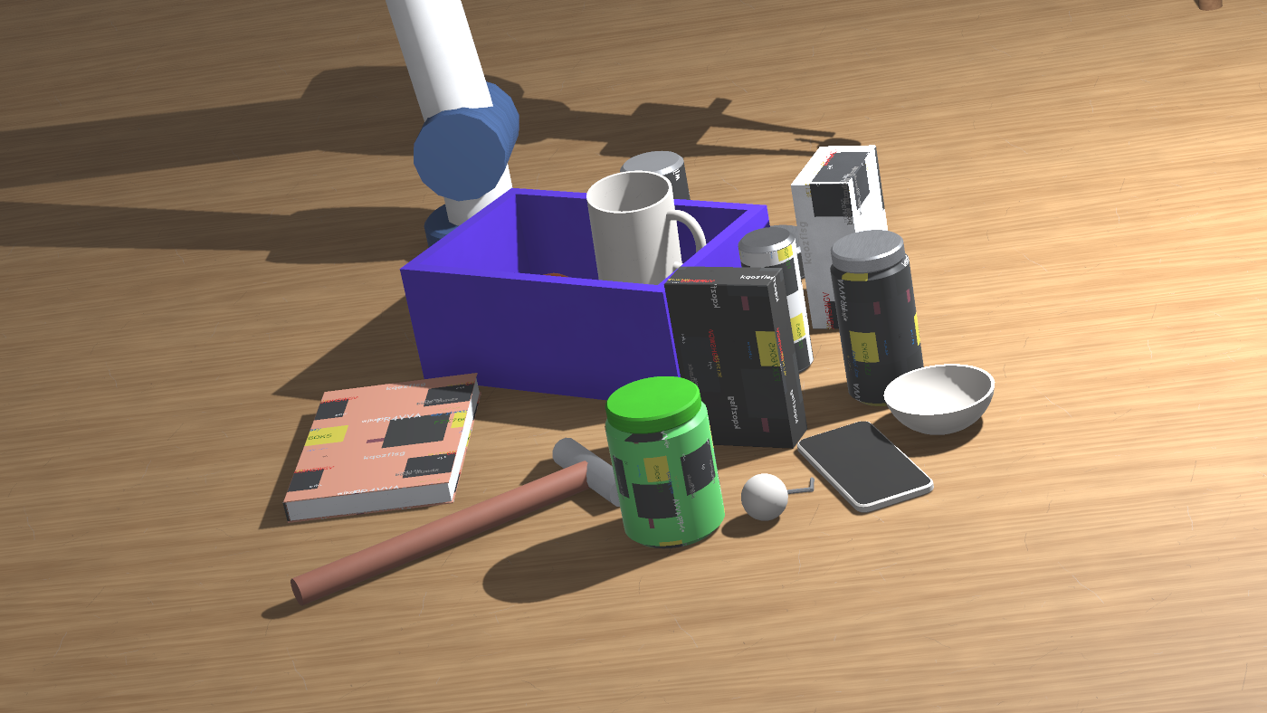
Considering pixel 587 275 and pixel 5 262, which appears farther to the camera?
pixel 5 262

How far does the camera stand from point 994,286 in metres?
2.654

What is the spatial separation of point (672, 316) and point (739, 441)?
13.1 centimetres

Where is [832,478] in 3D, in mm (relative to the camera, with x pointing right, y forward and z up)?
(171, 2335, -105)

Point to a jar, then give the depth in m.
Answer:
[874,312], 2.414 m

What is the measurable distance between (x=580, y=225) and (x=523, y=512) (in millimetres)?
454

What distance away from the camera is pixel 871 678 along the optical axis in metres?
2.053

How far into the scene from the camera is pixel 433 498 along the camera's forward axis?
95.72 inches

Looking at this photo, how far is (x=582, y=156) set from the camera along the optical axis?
3176mm

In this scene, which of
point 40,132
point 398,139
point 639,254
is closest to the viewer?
point 639,254

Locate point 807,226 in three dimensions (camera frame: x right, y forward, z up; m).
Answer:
(0.166, 2.585, 0.124)

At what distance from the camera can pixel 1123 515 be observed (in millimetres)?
2210

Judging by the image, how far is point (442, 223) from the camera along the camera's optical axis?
2957 millimetres

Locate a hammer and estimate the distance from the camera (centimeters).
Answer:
[464,522], 234.9 centimeters

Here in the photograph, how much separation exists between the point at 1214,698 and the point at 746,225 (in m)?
0.801

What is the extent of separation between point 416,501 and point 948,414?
48.1 centimetres

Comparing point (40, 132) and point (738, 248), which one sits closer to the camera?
point (738, 248)

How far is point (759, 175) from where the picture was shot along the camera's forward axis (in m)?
3.024

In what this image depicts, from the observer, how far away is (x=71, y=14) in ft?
13.433
